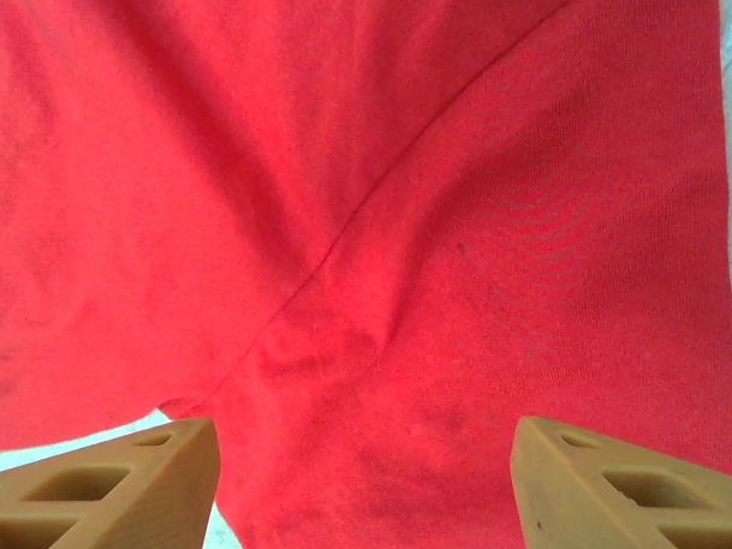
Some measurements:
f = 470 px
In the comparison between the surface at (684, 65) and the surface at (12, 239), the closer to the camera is the surface at (684, 65).
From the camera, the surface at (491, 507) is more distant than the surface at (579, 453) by 0.072 meters.
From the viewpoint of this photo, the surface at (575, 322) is 0.124 meters away.
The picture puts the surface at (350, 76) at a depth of 0.130 meters.
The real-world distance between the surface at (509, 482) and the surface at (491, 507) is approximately 0.012 meters.
